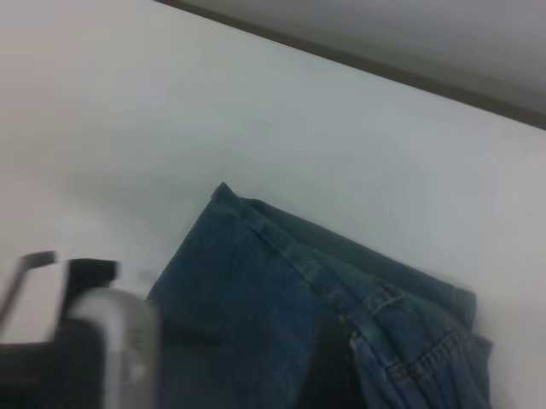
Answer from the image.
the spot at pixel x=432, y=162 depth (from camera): 42.7cm
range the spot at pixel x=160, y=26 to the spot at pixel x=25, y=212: 21.7cm
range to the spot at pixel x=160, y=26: 50.9cm
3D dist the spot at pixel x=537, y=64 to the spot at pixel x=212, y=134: 28.1cm
